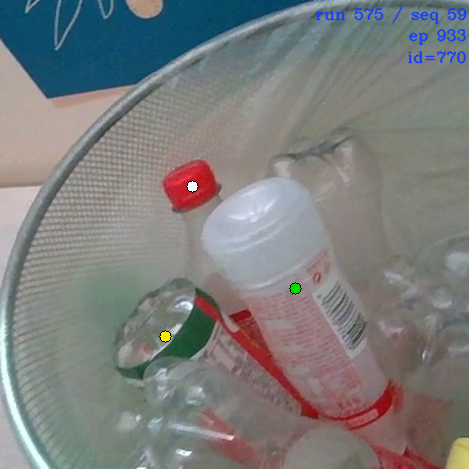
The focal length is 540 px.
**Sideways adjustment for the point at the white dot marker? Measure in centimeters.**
0.2 to the left

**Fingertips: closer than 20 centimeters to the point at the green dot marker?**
Yes.

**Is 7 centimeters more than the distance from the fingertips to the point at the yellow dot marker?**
No.

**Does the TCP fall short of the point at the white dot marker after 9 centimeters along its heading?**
Yes.

